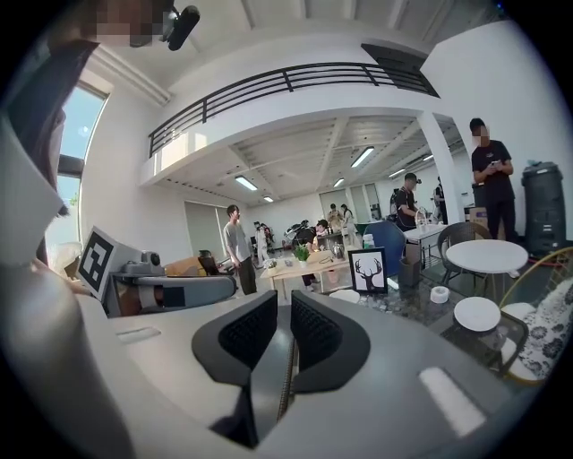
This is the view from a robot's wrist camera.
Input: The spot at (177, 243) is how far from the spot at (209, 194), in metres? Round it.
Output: Around 2.0 metres, point to point.
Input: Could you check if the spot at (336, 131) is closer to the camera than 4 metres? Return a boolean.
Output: True
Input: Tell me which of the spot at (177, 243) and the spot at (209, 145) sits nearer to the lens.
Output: It looks like the spot at (209, 145) is nearer.
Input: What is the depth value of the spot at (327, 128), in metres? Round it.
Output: Somewhere near 2.1 metres.
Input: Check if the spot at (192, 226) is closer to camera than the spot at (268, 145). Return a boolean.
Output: False
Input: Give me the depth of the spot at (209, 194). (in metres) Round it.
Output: 4.1 metres from the camera.
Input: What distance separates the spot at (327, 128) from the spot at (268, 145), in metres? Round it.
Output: My estimate is 1.2 metres.
